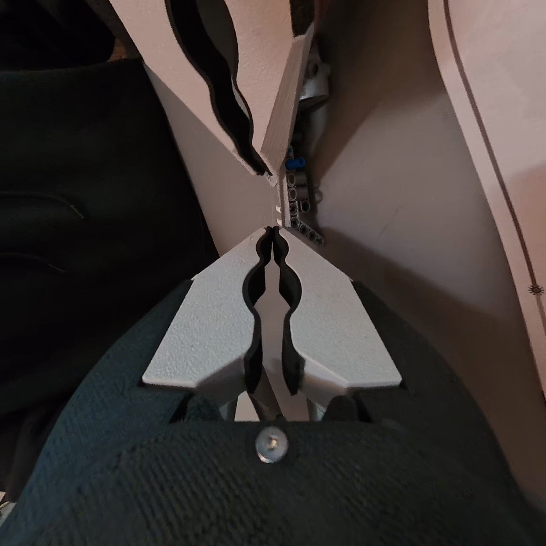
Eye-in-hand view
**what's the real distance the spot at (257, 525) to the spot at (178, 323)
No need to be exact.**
2 in

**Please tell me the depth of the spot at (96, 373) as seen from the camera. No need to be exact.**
3 in

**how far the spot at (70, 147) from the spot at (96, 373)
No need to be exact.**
11 in

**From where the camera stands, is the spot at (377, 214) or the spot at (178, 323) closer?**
the spot at (178, 323)

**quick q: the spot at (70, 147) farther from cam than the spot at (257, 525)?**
yes

